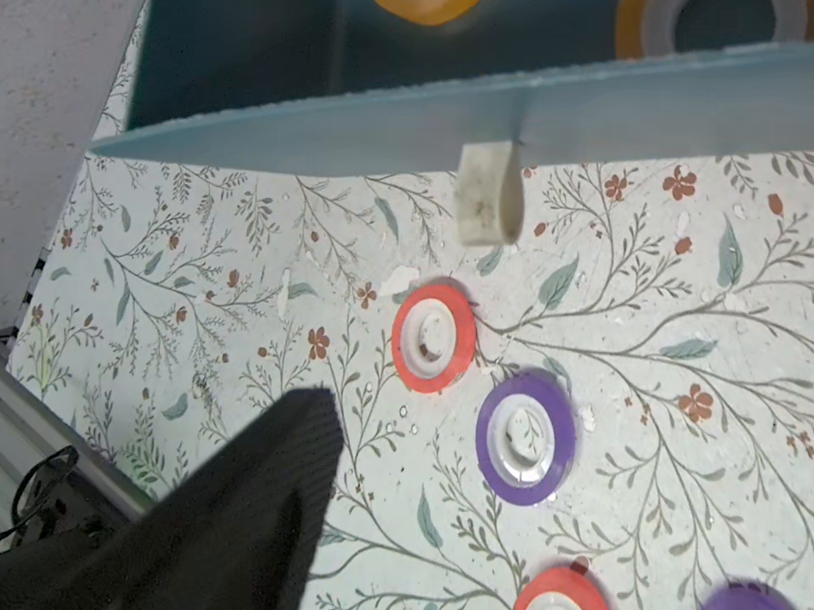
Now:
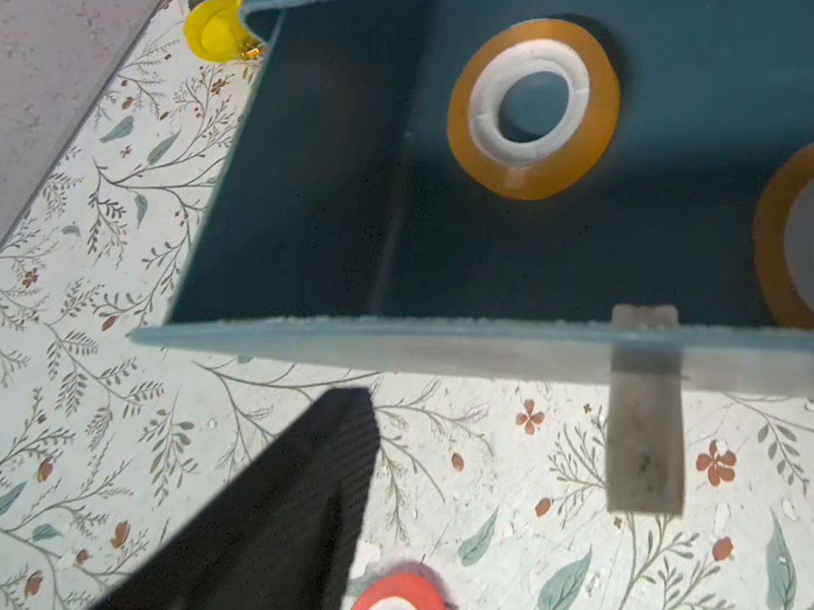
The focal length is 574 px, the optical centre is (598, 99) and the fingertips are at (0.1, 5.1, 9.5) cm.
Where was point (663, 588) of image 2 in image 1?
[635, 277]
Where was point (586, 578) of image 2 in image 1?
[575, 275]
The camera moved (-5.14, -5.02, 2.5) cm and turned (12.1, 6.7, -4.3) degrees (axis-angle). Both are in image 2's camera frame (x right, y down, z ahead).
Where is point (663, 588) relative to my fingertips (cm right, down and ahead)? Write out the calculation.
In image 1: (635, 277)
Lens distortion: small, but non-square pixels can throw off triangulation
Depth by eye: about 24.7 cm
Right of the camera: about 2.8 cm
Down from the camera: about 19.7 cm
Offset = (right, down, depth) - fingertips = (2.8, 19.7, 24.7) - (0.1, 5.1, 9.5) = (2.7, 14.6, 15.2) cm
Between the fingers? no
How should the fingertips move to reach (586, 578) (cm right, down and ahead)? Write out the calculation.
In image 1: (575, 275)
Lens distortion: small, but non-square pixels can throw off triangulation
Depth by eye: about 25.7 cm
Right of the camera: about -0.5 cm
Down from the camera: about 20.1 cm
Offset = (right, down, depth) - fingertips = (-0.5, 20.1, 25.7) - (0.1, 5.1, 9.5) = (-0.6, 15.0, 16.2) cm
Between the fingers? no
